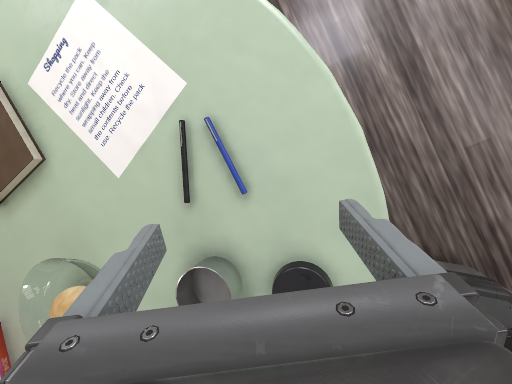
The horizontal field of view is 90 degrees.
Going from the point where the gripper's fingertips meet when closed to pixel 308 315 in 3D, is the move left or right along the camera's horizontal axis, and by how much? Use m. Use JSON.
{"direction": "right", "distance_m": 0.016}

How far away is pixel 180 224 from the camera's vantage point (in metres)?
0.441

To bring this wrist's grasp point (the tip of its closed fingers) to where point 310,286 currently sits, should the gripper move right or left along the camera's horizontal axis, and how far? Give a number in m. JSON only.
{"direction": "right", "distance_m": 0.081}

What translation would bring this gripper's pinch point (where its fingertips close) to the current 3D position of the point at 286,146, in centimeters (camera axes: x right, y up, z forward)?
(4.9, 9.0, 22.7)

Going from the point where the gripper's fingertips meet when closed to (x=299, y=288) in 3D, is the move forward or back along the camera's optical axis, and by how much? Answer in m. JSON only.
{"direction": "forward", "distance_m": 0.207}

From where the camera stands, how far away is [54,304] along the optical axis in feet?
1.477

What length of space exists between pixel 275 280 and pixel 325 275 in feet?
0.242

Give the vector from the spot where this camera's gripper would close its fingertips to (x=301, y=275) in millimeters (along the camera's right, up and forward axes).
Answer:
(69, -99, 209)

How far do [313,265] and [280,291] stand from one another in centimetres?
6.2

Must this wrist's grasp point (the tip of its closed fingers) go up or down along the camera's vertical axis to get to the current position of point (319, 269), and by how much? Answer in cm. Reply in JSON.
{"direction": "down", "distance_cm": 9.3}

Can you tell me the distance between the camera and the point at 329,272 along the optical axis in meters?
0.383

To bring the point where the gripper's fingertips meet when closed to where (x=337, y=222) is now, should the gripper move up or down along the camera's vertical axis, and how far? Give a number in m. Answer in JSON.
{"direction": "down", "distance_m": 0.023}

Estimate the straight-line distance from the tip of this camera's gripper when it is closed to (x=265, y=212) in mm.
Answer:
241

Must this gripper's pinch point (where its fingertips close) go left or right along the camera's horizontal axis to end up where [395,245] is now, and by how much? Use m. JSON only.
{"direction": "right", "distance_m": 0.061}

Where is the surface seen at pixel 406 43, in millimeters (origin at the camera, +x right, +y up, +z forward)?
(585, 577, 1002)

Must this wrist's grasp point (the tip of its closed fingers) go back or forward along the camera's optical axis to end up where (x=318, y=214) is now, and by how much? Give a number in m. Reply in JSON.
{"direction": "forward", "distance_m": 0.220}

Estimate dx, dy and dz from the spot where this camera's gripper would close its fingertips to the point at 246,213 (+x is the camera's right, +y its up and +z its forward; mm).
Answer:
(-12, -13, 248)

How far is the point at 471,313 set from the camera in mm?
60

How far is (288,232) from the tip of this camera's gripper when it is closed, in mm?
242

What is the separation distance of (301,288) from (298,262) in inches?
1.48
